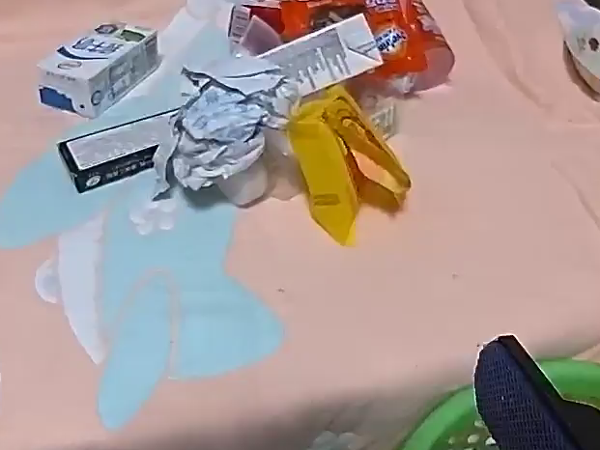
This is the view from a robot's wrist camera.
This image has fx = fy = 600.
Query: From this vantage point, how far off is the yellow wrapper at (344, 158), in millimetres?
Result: 371 millimetres
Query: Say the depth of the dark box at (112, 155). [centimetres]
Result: 43.2 centimetres
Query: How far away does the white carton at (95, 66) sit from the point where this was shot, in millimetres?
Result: 499 millimetres
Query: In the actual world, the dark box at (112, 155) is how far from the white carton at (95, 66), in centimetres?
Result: 10.9 centimetres
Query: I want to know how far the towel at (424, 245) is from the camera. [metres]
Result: 0.386 metres
